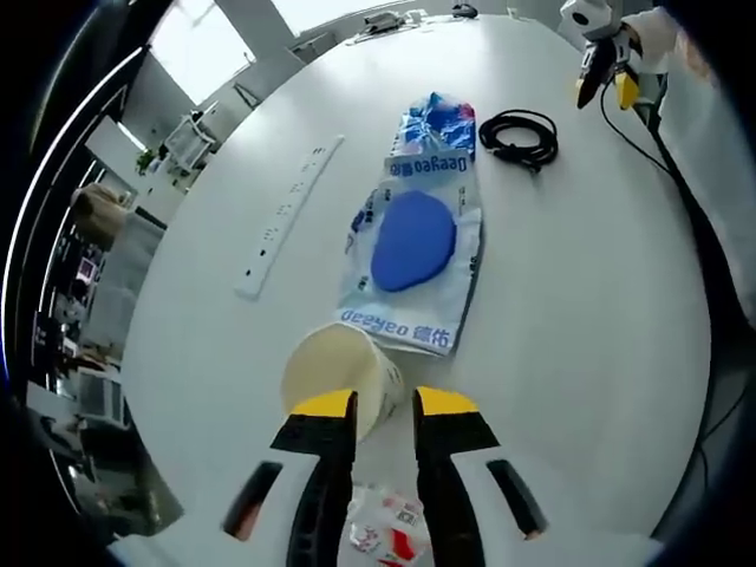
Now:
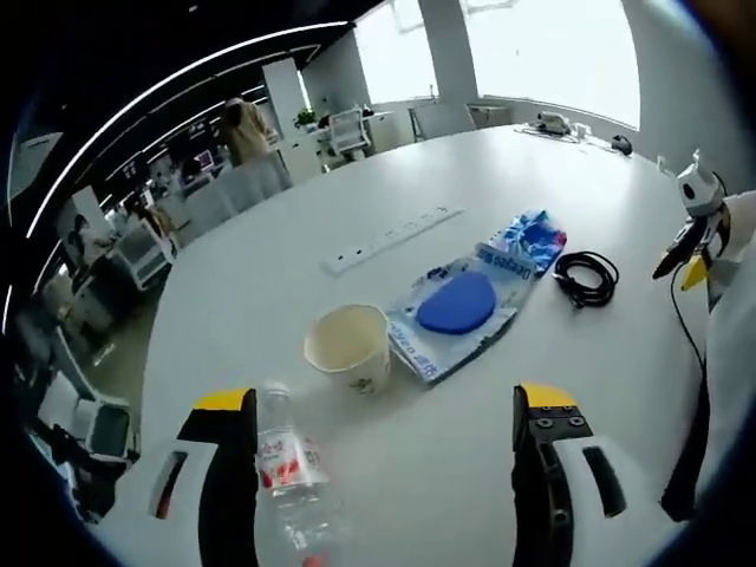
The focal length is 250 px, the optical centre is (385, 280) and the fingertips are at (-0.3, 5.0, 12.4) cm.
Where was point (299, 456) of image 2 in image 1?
[398, 528]
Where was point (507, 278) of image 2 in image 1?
[443, 179]
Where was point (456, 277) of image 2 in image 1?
[386, 210]
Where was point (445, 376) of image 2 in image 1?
[460, 332]
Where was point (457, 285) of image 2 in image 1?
[394, 218]
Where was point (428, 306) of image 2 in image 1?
[380, 263]
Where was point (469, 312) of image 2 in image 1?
[432, 241]
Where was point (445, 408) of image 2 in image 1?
[485, 365]
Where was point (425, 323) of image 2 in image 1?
[393, 286]
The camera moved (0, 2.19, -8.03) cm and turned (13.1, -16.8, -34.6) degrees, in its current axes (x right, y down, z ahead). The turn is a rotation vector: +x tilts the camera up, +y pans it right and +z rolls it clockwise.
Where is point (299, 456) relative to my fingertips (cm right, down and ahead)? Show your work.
Match in image 1: (398, 528)
Lens distortion: too large to triangulate
Depth ≈ 15.2 cm
Right of the camera ≈ -6.7 cm
Down from the camera ≈ 13.8 cm
Offset = (right, down, depth) − fingertips = (-6.7, 13.8, 15.2) − (-0.3, 5.0, 12.4) = (-6.4, 8.8, 2.8) cm
If I closed now, would that point be between the fingertips? no
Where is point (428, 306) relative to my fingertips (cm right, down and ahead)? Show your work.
Match in image 1: (380, 263)
Lens distortion: small
With the camera's turn undone = (380, 263) rotated by (-13.1, 16.8, 34.6) degrees = (445, 341)
Shift in y = 341 − 306 = 35 px
Pixels from centre = 341 − 280 = 61 px
Depth = (focal length × move down − pixels from centre × move ahead) / shift = (250 × 2.19 − 61 × (-8.03)) / 35 = (547.5 − (-489.83)) / 35 = 1037.33 / 35 = 29.6 cm
Right of the camera = (x − centre x) × depth / focal length = (428 − 385) × 29.6 / 250 = 5.1 cm
Down from the camera = (y − centre y) × depth / focal length = (306 − 280) × 29.6 / 250 = 3.1 cm
Offset = (right, down, depth) − fingertips = (5.1, 3.1, 29.6) − (-0.3, 5.0, 12.4) = (5.4, -1.9, 17.2) cm
If I closed now, would that point be between the fingertips? no
